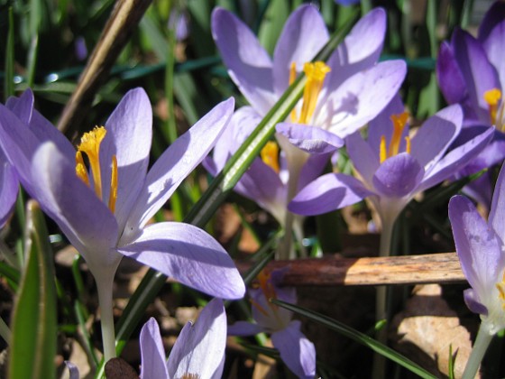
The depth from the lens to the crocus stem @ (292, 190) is 30.5 centimetres.
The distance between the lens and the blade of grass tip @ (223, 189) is 28.0 centimetres.
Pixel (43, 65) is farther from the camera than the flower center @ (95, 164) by 14.8 centimetres.
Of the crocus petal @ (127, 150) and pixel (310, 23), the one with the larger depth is pixel (310, 23).
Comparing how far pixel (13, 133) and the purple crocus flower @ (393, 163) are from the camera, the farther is the purple crocus flower @ (393, 163).
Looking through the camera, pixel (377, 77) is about 30.1 centimetres away.
